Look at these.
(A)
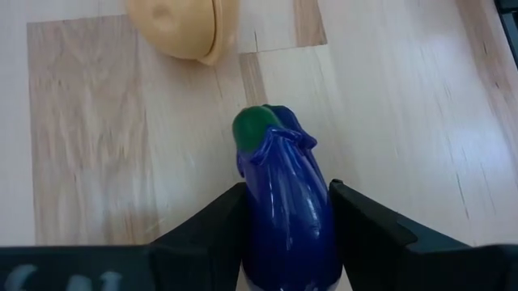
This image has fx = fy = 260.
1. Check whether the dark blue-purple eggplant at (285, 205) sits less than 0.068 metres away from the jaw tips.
Yes.
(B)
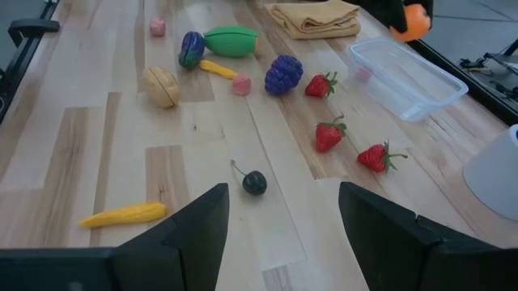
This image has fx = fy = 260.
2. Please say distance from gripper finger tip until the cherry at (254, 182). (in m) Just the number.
0.153
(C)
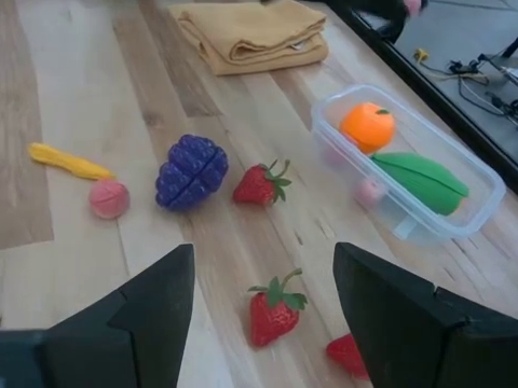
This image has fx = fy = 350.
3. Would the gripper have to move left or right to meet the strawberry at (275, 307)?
right
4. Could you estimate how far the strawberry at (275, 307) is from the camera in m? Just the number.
0.220
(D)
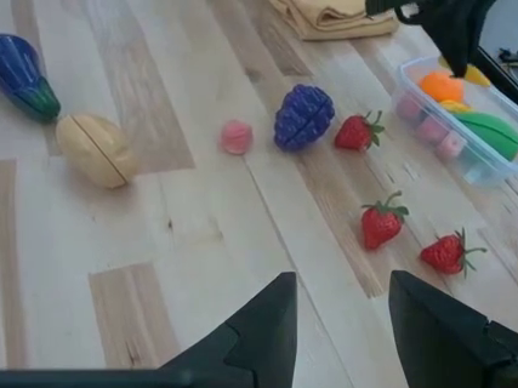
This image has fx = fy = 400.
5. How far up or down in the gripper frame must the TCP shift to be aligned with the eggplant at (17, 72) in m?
0.056 up
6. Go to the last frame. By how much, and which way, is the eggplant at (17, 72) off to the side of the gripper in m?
0.219 to the left
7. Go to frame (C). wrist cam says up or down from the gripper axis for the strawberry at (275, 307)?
down
